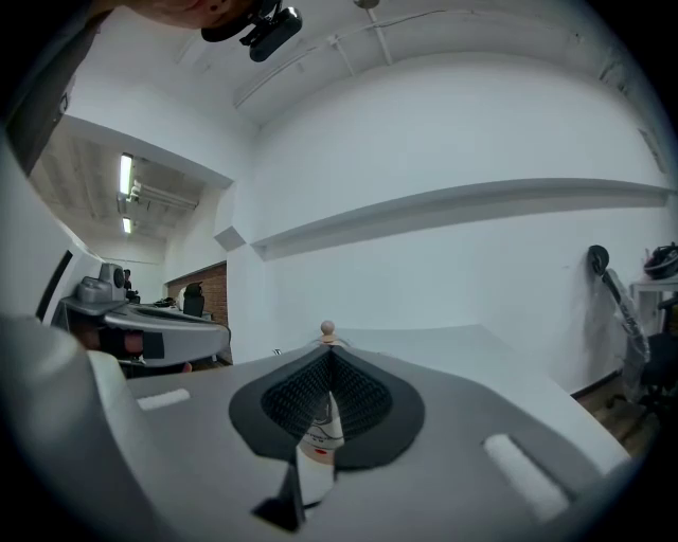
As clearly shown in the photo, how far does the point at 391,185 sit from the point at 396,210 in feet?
0.55

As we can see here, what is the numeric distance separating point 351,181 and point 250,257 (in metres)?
1.04

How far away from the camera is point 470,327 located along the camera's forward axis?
0.68 meters

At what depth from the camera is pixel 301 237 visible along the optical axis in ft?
4.09

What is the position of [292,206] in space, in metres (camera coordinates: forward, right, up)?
(1.112, -0.332, 0.449)

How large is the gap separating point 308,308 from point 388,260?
668 mm

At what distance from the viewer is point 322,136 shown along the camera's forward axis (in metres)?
1.06

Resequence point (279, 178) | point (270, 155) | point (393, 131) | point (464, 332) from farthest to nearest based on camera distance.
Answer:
point (270, 155), point (279, 178), point (393, 131), point (464, 332)

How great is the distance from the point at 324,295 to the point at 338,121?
1369mm

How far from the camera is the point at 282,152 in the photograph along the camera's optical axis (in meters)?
1.25

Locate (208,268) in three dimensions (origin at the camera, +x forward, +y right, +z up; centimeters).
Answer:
(191.4, -184.4, -0.4)

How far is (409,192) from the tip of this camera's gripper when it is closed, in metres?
0.88

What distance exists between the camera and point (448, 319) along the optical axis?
0.77 meters

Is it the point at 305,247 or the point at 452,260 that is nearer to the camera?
the point at 452,260

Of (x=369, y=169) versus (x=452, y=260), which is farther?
(x=369, y=169)

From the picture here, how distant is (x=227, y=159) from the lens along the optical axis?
1.21 metres

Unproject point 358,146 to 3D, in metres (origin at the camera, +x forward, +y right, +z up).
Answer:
(0.913, 0.135, 0.808)

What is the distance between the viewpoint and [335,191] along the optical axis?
96.1 centimetres

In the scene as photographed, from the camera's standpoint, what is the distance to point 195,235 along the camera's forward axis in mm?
2183

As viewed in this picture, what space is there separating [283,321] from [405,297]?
3.207ft

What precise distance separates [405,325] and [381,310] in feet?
0.54

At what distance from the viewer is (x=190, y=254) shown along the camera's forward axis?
2250mm

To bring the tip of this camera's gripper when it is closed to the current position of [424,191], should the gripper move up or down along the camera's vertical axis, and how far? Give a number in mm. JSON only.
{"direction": "up", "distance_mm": 451}

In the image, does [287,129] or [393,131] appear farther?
[287,129]

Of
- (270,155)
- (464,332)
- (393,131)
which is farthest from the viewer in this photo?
(270,155)

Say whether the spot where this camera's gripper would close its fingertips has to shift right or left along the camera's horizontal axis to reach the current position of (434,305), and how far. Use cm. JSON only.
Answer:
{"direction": "right", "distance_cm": 54.6}

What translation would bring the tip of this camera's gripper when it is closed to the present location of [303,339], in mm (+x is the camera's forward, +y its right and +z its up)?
(1073, -264, -505)
